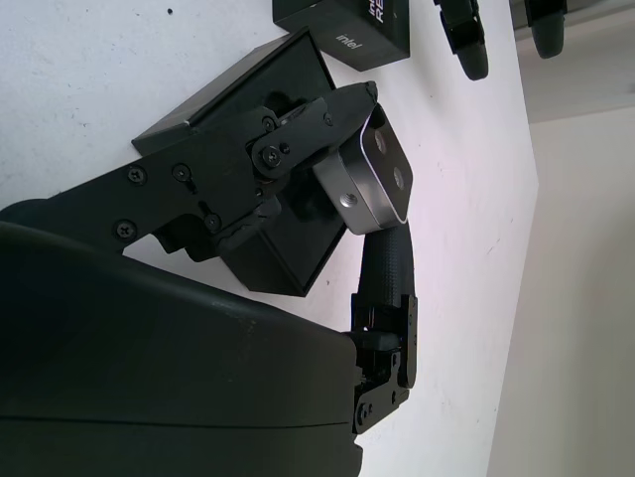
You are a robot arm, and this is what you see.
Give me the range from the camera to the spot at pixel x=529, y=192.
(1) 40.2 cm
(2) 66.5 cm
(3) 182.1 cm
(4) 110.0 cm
2
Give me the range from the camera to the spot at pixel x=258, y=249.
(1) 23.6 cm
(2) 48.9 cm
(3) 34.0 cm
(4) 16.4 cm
4
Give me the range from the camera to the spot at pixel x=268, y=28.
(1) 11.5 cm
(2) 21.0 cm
2
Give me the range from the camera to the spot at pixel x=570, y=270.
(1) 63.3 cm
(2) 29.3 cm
1
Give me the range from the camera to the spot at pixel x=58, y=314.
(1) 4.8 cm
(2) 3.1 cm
1
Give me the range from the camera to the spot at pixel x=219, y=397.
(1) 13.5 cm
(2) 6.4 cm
2
